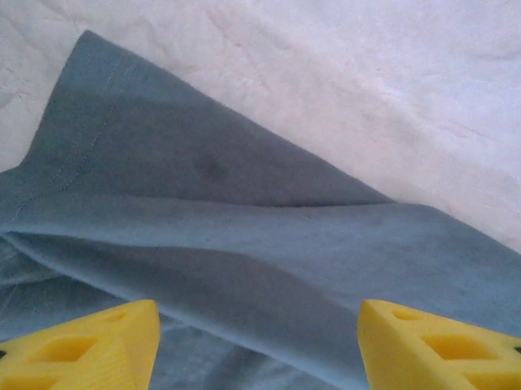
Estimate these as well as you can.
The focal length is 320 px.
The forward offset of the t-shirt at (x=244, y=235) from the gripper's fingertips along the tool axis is 6.9 cm.
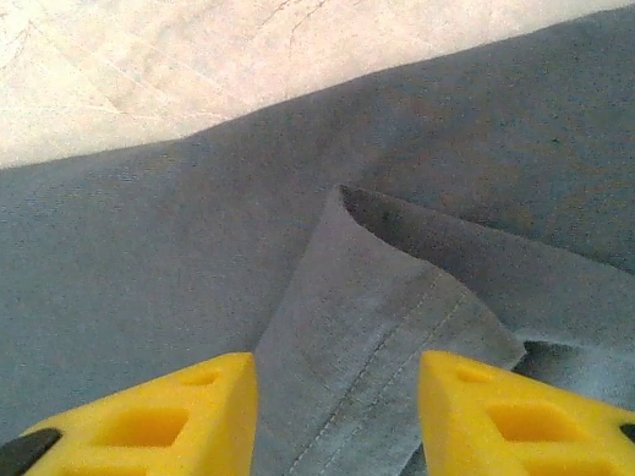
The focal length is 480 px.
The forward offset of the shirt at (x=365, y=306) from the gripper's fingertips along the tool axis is 2.9 cm.
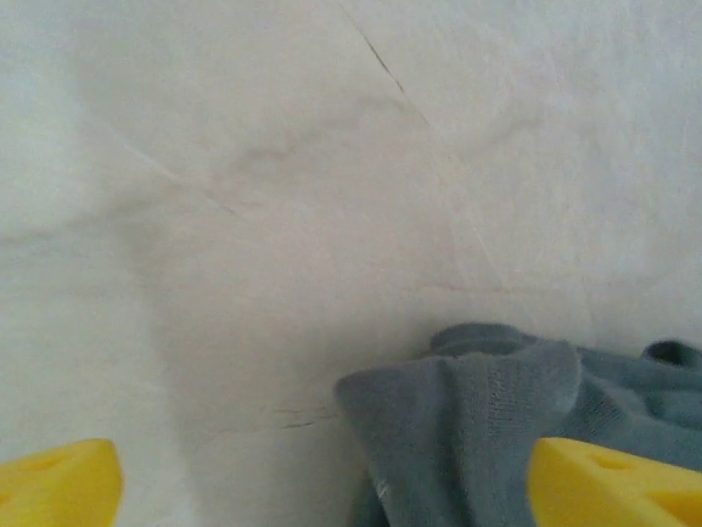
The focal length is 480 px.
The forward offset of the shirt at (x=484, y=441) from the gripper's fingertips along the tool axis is 2.0 cm.
